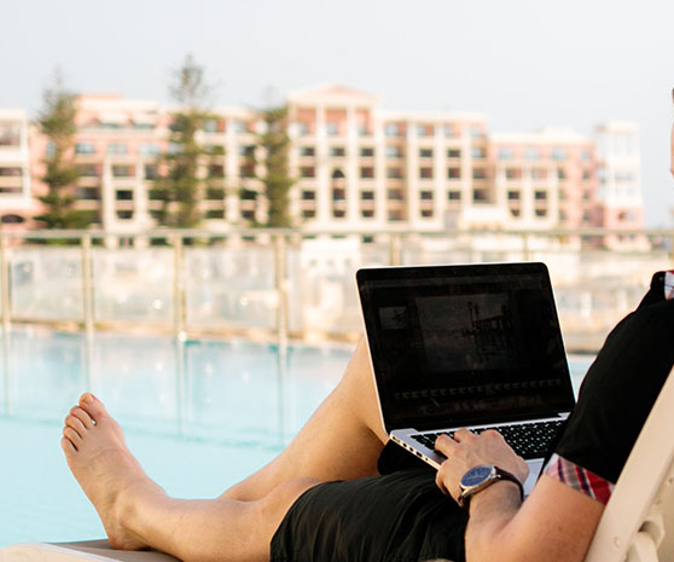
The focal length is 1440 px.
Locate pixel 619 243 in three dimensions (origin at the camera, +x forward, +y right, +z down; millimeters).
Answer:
(11223, 2196, -291)

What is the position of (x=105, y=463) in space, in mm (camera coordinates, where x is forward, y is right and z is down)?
(2530, -407, 321)

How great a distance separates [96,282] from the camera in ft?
42.7

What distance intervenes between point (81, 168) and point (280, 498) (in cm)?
5751

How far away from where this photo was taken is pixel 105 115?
80.1m

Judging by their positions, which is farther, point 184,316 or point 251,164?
point 251,164

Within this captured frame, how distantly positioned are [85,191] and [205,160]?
21995 millimetres

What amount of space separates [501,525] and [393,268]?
2.08 ft

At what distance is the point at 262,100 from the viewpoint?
62.1m

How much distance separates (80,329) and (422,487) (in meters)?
11.6

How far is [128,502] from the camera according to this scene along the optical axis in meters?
2.40

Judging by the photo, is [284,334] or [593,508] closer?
[593,508]

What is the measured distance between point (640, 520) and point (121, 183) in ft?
257

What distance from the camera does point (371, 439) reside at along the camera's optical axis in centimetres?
222

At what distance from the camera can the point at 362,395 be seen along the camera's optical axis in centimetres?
216

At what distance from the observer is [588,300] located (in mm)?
11705

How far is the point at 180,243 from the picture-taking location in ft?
40.9

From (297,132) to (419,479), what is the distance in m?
69.6

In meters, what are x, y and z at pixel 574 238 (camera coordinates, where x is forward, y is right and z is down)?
(12.06, 1.98, -0.35)

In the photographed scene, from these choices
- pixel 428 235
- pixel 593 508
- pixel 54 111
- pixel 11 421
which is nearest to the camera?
pixel 593 508

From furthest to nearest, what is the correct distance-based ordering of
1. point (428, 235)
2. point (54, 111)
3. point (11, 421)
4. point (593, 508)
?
point (54, 111)
point (428, 235)
point (11, 421)
point (593, 508)

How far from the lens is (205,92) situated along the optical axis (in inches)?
2264

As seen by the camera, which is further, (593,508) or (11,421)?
(11,421)
